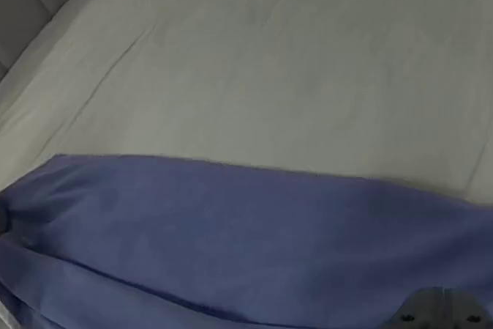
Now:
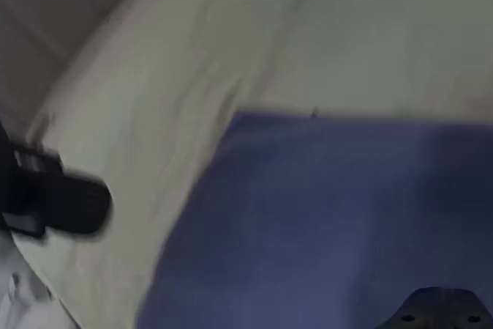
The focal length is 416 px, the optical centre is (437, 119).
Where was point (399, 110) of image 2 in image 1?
[372, 160]
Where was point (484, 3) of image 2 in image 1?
[453, 56]
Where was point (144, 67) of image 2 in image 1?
[95, 81]
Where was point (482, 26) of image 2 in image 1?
[451, 81]
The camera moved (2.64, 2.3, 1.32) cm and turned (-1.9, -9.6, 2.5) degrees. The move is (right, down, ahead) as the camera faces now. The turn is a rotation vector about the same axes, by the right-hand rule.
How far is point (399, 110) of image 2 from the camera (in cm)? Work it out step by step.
Same point in image 1: (372, 160)
Lens distortion: small
With the camera's turn undone = (372, 160) rotated by (1.9, 9.6, -2.5) degrees = (444, 147)
Shift in x = 444 - 399 = 45 px
Pixels from centre = 444 - 437 = 7 px
Depth = (focal length × move right - pixels from centre × move ahead) / shift = (416 × 2.64 - 7 × 1.32) / 45 = (1098.24 - 9.24) / 45 = 1089 / 45 = 24.2 cm
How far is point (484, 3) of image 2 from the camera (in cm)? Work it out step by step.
Same point in image 1: (453, 56)
Lens distortion: small
With the camera's turn undone = (453, 56) rotated by (1.9, 9.6, -2.5) degrees = (521, 38)
Shift in x = 521 - 484 = 37 px
Pixels from centre = 521 - 437 = 84 px
Depth = (focal length × move right - pixels from centre × move ahead) / shift = (416 × 2.64 - 84 × 1.32) / 37 = (1098.24 - 110.88) / 37 = 987.36 / 37 = 26.7 cm
